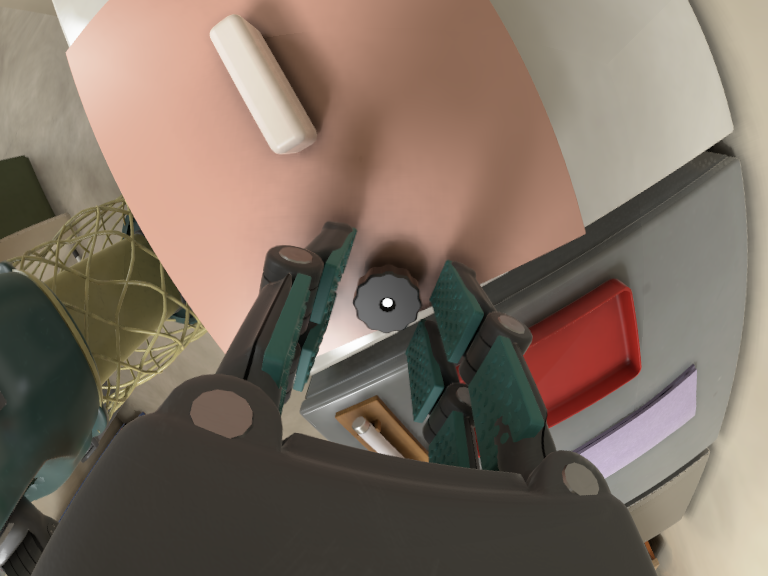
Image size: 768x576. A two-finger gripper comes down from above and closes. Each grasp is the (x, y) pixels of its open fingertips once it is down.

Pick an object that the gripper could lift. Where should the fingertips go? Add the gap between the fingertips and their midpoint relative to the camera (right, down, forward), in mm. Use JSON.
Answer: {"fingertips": [[235, 112], [311, 62]], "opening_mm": 37, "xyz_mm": [-44, -78, 108]}

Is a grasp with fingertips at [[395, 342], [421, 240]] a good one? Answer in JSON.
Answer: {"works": true}

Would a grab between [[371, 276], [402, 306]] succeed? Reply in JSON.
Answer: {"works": false, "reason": "too_narrow"}

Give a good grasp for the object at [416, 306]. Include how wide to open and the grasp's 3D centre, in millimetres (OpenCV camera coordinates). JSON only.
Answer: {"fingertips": [[331, 290], [443, 290]], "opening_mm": 50, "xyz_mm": [2, 1, 146]}

